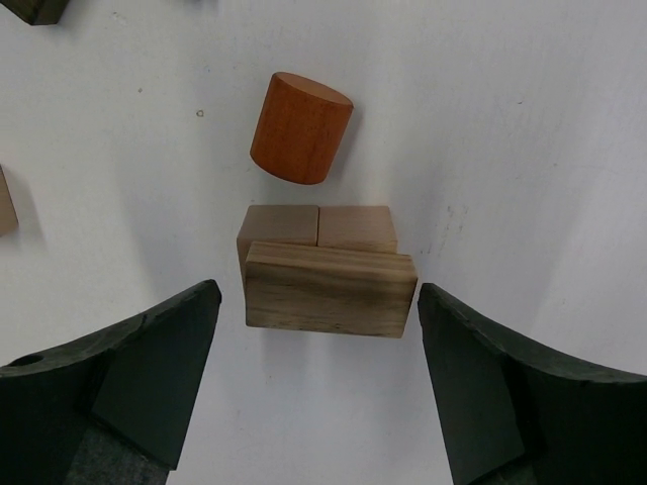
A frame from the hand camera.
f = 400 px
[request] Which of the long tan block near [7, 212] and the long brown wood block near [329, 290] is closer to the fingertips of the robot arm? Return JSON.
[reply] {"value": "long brown wood block"}
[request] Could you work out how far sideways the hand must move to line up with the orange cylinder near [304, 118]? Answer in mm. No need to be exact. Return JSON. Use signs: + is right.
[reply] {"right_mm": -3}
